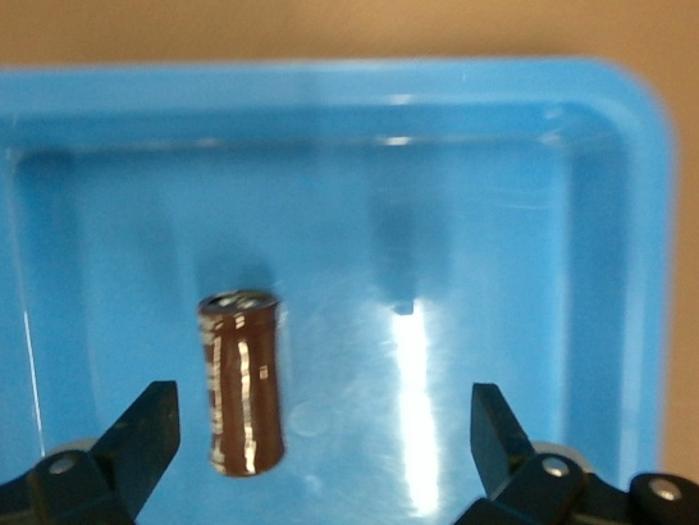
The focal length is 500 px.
Question: How much distance separates the camera from the tray?
A. 9.2 centimeters
B. 15.8 centimeters
Answer: B

Question: width check, the capacitor vs 5.3 centimeters: is it wider
A. Yes
B. No
Answer: B

Question: depth of the capacitor
A. 17.0 centimeters
B. 9.6 centimeters
Answer: A

Question: Please tell me how long the capacitor is.
A. 6.5 centimeters
B. 11.9 centimeters
Answer: A

